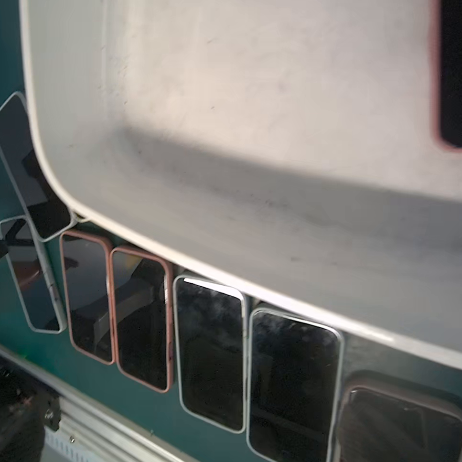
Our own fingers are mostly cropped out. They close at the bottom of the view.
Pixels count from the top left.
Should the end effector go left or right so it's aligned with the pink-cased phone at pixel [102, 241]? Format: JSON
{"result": "left"}
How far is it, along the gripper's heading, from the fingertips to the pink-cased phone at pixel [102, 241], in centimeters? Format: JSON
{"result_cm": 24.9}
